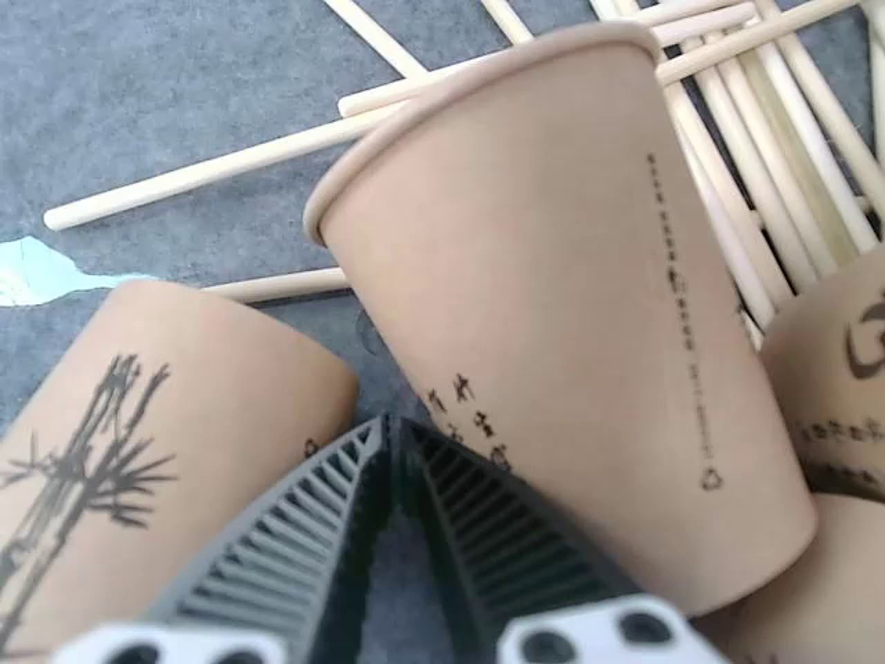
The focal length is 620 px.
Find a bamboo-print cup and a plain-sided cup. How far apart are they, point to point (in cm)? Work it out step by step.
Bamboo-print cup: at (126, 443), depth ≈ 10.1 cm
Plain-sided cup: at (553, 306), depth ≈ 9.7 cm
Offset across the image ≈ 7.2 cm
Depth offset = 10.1 - 9.7 = 0.4 cm
Straight-line distance = sqrt(offset across the image^2 + depth offset^2) = sqrt(7.2^2 + 0.4^2) = 7.2 cm
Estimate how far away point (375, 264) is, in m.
0.111
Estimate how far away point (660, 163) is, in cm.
10.2
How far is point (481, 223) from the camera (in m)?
0.098
